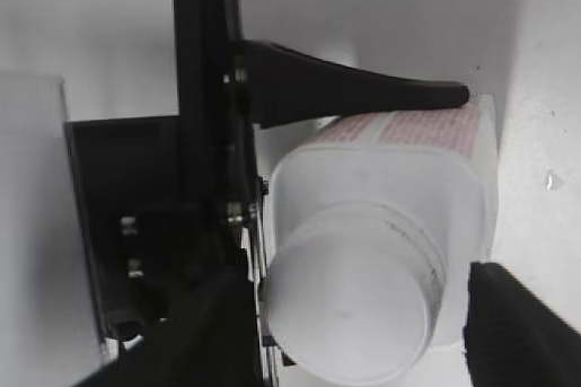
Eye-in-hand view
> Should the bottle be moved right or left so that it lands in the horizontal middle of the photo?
left
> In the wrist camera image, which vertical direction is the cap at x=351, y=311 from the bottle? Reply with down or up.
down
